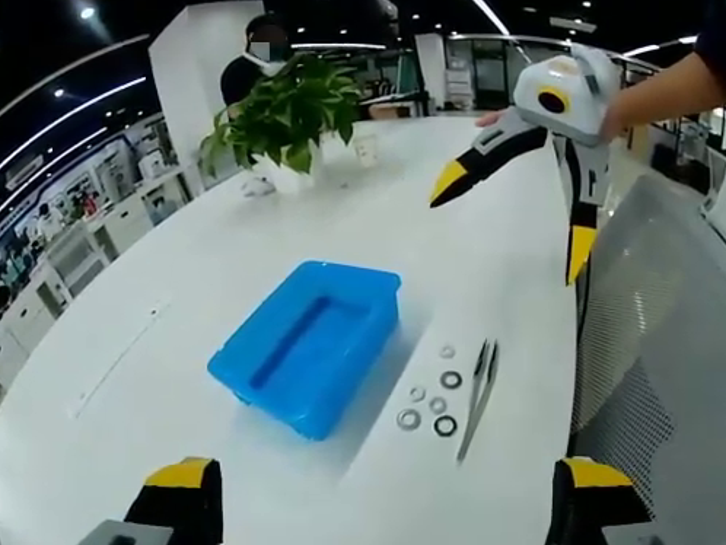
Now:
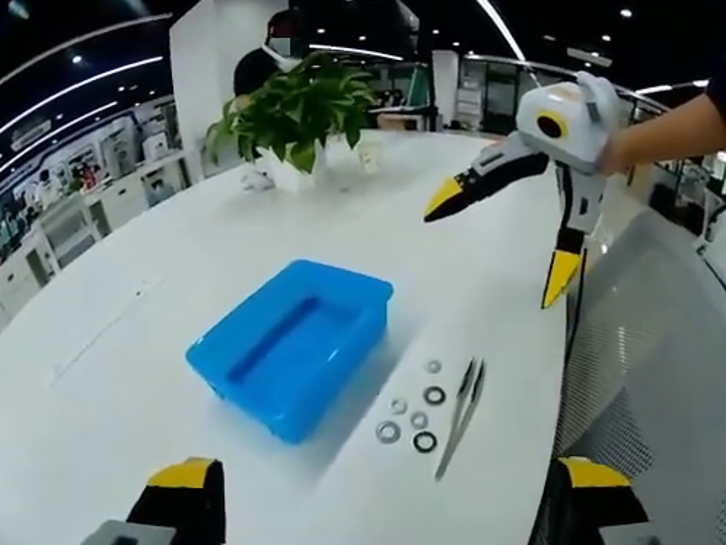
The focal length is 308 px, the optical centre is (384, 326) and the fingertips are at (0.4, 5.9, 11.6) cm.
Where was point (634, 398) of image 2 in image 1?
[650, 367]
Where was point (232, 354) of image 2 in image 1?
[253, 361]
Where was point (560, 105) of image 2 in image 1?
[560, 80]
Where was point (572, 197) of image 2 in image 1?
[579, 171]
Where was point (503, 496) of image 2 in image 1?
[525, 473]
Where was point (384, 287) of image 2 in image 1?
[392, 279]
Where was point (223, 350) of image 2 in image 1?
[244, 357]
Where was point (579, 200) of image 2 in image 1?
[587, 173]
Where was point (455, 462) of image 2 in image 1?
[476, 443]
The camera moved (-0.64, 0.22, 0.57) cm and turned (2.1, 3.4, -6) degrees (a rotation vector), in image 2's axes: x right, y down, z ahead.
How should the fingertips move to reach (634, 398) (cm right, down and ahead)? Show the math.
In image 1: (650, 367)
Lens distortion: too large to triangulate
Estimated depth: about 21.5 cm
Right of the camera: about 23.8 cm
Down from the camera: about 6.9 cm
From the fingertips = (right, down, depth) - fingertips = (23.8, 6.9, 21.5) - (0.4, 5.9, 11.6) = (23.4, 1.0, 9.9) cm
Between the fingers? no
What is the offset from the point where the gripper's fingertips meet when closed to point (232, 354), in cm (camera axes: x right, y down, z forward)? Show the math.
In image 1: (253, 361)
Lens distortion: small
Without the rotation = (253, 361) rotated by (-2.1, -3.4, 6) degrees = (227, 358)
Parallax in x = 227 - 232 = -5 px, too small to triangulate
Estimated depth: about 27.0 cm
Right of the camera: about -14.7 cm
Down from the camera: about 2.7 cm
From the fingertips = (right, down, depth) - fingertips = (-14.7, 2.7, 27.0) - (0.4, 5.9, 11.6) = (-15.1, -3.2, 15.4) cm
Between the fingers? no
